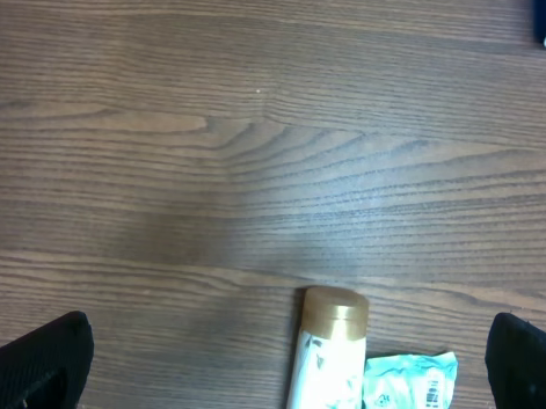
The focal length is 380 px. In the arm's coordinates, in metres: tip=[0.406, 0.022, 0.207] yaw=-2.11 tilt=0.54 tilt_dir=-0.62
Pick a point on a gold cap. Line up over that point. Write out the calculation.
Gold cap: at (335, 308)
Spot straight below the gripper: (271, 264)
Error right in the image ≈ 0.044 m
Error up in the image ≈ -0.026 m
Image right, in the arm's axes = (cos(yaw), sin(yaw)) = (cos(-2.11), sin(-2.11)) = (-0.513, -0.858)
Image up, in the arm's axes = (-sin(yaw), cos(yaw)) = (0.858, -0.513)
Move = error right × image right + error up × image up = 0.044 × (-0.513, -0.858) + (-0.026) × (0.858, -0.513) = (-0.045, -0.024) m
Goal = tip + move = (0.406, 0.022) + (-0.045, -0.024) = (0.361, -0.002) m
Length of the move = √((-0.045)² + (-0.024)²) = 0.051 m
Lined up before the move (within 0.02 m)? 0.051 ≥ 0.02, so no
